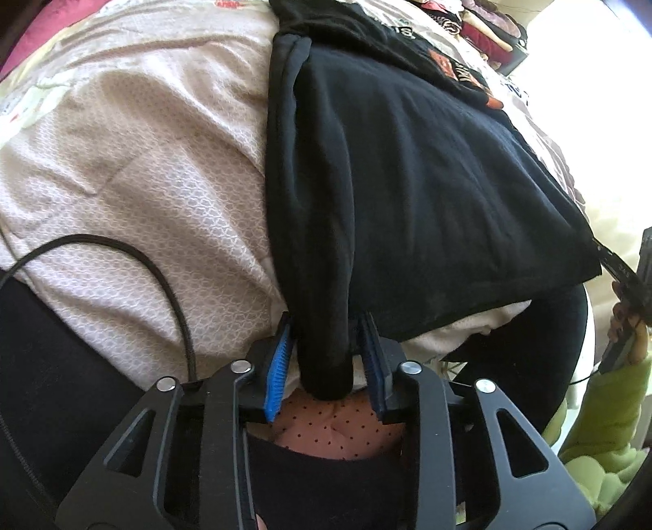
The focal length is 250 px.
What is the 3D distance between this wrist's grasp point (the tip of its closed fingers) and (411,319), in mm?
57

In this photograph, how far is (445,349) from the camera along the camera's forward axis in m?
0.200

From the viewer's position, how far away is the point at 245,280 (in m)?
0.108

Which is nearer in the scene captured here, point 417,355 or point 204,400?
point 204,400

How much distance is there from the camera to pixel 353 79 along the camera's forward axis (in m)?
0.147

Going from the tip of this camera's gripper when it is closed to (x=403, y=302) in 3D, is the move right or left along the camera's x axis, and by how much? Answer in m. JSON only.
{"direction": "right", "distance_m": 0.046}

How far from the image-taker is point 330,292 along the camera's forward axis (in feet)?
0.348

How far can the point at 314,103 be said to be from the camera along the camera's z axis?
125mm

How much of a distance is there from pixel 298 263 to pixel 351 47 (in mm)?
224

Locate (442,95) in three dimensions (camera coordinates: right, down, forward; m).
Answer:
(0.125, -0.177, 0.206)

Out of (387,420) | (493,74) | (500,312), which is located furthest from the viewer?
(493,74)

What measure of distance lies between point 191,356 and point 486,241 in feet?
0.696

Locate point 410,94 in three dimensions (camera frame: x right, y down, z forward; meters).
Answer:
(0.071, -0.140, 0.170)

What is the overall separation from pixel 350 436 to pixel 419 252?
0.280 meters

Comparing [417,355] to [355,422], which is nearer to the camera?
[417,355]

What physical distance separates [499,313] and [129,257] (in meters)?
0.294

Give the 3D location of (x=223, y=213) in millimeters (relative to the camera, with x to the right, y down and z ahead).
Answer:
(-45, -21, 104)

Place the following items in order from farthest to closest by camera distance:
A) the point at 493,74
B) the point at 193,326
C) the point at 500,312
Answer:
the point at 493,74, the point at 500,312, the point at 193,326

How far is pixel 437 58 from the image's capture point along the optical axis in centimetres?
26.2

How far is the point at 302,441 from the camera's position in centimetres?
26.1

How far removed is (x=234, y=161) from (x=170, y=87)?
6.4 centimetres

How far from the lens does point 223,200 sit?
0.106 meters

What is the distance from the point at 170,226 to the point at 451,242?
166 millimetres

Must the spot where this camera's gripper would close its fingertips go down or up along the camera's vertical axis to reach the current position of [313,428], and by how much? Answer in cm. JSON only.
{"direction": "down", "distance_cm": 18.8}

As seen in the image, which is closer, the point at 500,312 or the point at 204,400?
the point at 204,400

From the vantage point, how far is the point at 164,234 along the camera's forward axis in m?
0.097

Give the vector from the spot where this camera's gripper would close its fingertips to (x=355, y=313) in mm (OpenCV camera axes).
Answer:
(17, -6, 2)
